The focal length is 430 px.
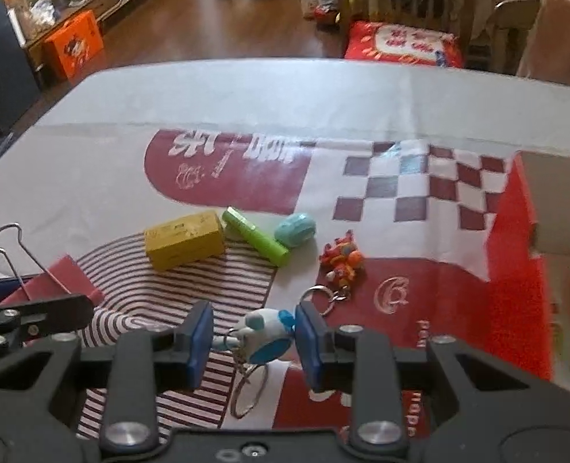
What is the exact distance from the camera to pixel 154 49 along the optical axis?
8.224ft

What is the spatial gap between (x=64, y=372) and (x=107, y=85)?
2.319ft

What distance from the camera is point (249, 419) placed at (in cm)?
28.9

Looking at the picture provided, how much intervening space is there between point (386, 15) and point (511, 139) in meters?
1.462

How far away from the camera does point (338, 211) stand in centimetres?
42.0

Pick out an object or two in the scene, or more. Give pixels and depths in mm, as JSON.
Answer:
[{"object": "open box", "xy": [520, 278], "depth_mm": 255}, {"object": "table", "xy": [207, 95], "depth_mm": 596}, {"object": "dragon charm", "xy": [341, 259], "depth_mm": 368}, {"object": "egg-shaped case", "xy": [295, 230], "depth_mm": 383}, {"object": "small carton", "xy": [184, 247], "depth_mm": 378}, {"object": "tube", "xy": [254, 243], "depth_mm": 387}]

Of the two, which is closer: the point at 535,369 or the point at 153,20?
the point at 535,369

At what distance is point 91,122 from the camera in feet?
1.928

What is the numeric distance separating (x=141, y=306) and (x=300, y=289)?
141 millimetres

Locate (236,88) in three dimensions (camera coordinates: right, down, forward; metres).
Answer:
(-0.069, -0.208, 0.597)

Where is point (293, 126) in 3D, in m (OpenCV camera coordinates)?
(0.011, -0.131, 0.523)

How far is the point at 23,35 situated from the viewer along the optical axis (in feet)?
6.855

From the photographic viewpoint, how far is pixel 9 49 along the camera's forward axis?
75.23 inches

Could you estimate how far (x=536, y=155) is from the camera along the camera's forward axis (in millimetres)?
297

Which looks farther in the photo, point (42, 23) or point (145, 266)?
point (42, 23)

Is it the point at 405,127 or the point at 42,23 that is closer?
the point at 405,127

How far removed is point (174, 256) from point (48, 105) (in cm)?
229.9

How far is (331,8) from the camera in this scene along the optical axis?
2304 millimetres
